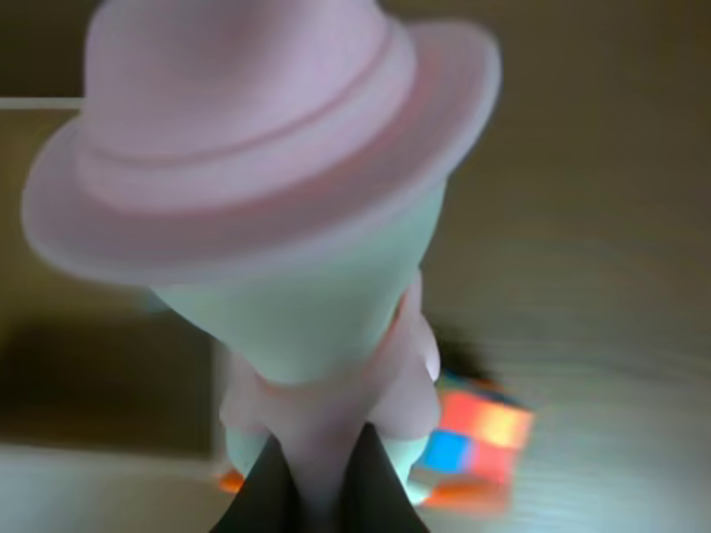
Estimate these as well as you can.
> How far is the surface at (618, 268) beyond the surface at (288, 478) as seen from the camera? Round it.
With the surface at (288, 478) set to zero depth, the surface at (618, 268) sits at 26 cm.
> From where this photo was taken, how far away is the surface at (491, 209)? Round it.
From the look of it, the surface at (491, 209) is 33 cm from the camera.
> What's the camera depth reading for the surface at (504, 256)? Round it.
The camera depth at the surface at (504, 256) is 33 cm.
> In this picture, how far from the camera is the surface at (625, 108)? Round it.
The surface at (625, 108) lies at roughly 32 cm from the camera.
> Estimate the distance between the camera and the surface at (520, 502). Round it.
From where the picture was taken, the surface at (520, 502) is about 34 cm away.
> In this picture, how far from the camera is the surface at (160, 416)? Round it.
The surface at (160, 416) sits 31 cm from the camera.
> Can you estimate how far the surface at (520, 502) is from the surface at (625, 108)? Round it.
The surface at (625, 108) and the surface at (520, 502) are 27 cm apart.
